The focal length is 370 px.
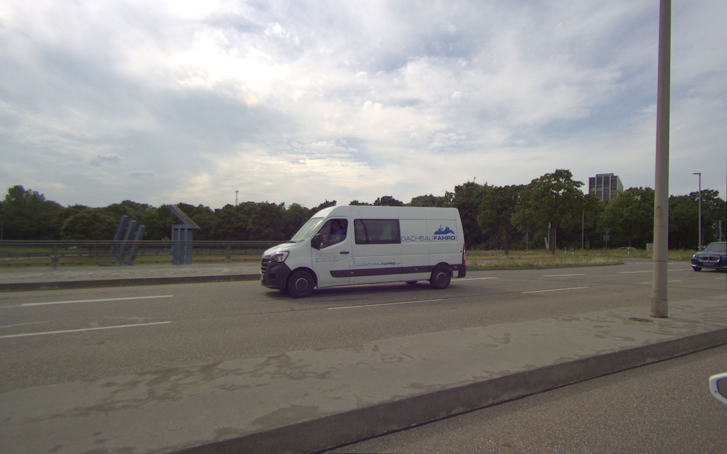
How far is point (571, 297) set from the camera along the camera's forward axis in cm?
913

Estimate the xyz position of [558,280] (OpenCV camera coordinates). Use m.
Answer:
(6.62, 1.69, 12.84)

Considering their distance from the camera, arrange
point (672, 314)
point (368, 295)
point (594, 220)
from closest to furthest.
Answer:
point (672, 314) < point (368, 295) < point (594, 220)

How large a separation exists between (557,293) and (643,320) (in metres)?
4.50

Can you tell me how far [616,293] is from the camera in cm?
965

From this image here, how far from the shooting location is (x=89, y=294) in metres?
9.68

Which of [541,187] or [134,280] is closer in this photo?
[134,280]

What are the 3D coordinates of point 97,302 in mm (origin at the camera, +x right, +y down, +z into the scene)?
(-6093, 1594, 8465)

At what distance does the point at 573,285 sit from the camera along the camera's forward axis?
11416mm

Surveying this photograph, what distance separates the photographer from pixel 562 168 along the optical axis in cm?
4712

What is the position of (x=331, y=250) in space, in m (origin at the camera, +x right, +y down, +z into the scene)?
(-0.93, 0.53, 9.92)

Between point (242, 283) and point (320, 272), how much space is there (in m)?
3.75

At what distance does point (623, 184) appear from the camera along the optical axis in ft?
246

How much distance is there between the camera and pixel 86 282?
11717 millimetres

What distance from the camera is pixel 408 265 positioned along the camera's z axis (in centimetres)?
1074

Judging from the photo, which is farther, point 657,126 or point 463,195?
point 463,195

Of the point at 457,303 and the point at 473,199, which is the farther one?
the point at 473,199

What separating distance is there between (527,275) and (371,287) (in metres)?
7.09

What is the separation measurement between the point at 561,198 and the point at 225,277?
4595 centimetres

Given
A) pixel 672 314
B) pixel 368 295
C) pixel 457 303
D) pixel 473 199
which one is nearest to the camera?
pixel 672 314

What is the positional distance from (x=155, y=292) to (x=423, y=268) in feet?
24.6

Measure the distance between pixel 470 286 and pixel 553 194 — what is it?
127 feet

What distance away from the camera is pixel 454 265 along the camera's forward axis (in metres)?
11.6
